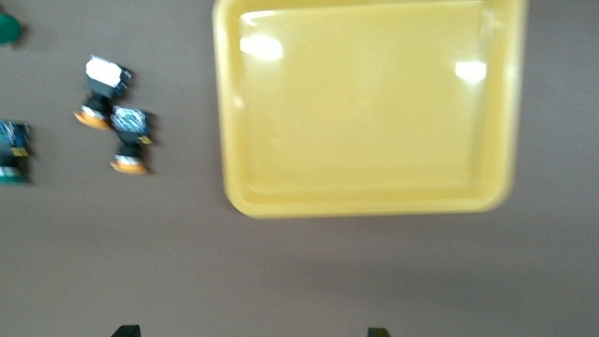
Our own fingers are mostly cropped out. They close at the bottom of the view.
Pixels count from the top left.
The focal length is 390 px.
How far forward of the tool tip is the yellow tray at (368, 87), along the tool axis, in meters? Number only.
0.312

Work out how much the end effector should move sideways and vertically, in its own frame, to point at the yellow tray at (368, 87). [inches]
right 4.5, up 6.0

